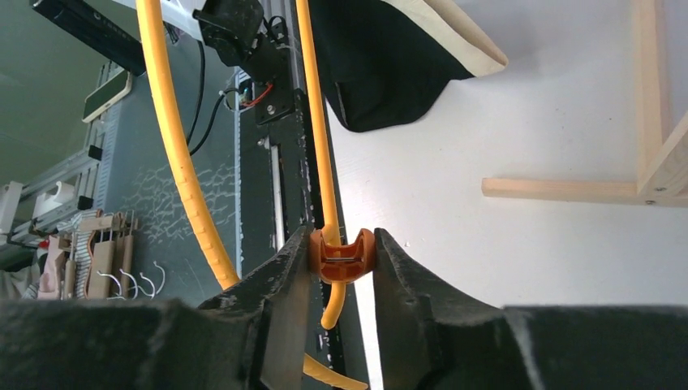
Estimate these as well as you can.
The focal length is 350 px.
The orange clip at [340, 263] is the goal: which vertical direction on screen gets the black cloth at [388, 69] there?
down
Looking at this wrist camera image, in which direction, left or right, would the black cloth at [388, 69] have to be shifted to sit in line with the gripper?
left
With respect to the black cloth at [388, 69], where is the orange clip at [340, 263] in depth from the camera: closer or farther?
closer
